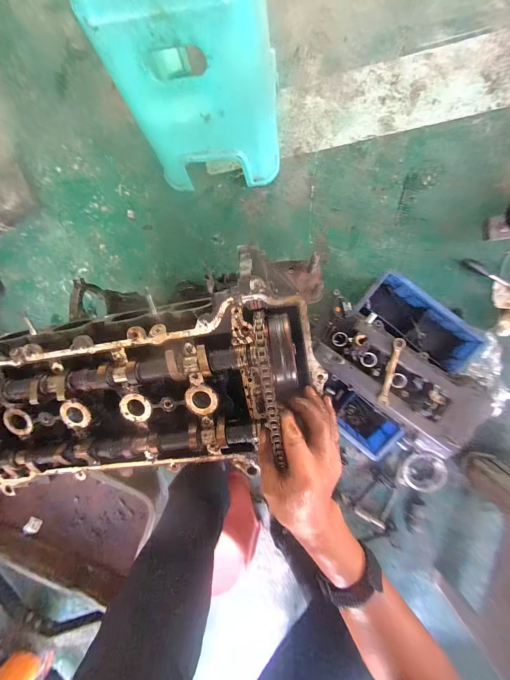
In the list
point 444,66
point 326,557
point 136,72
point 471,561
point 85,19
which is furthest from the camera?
point 471,561

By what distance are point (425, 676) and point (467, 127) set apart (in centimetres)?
114.4

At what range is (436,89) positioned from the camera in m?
0.718

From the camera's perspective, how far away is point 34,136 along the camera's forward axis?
0.866 metres

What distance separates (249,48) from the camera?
0.493 metres

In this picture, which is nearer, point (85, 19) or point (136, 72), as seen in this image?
point (85, 19)

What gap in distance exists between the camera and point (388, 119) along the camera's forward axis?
75.4cm

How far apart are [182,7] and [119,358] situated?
0.556 metres

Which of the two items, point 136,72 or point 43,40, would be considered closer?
point 136,72

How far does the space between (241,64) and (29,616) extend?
1737mm

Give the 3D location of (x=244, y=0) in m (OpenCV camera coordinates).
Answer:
(-0.018, -0.581, 0.431)

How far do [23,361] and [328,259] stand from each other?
88.4 centimetres

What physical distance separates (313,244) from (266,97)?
41.9cm

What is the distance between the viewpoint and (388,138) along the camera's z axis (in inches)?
29.09

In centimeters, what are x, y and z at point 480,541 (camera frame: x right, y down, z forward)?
(71.3, 63.9, 79.7)

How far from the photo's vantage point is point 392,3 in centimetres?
77.2

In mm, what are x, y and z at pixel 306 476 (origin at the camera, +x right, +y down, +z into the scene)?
(49, 131, 240)

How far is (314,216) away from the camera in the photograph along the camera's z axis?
84.9cm

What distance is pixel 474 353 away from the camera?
0.686 m

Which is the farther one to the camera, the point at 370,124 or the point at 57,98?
the point at 57,98

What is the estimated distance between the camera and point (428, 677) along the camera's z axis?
0.243 metres

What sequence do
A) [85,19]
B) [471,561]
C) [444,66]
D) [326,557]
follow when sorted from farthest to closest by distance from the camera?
[471,561]
[444,66]
[85,19]
[326,557]

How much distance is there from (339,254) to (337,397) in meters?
0.505
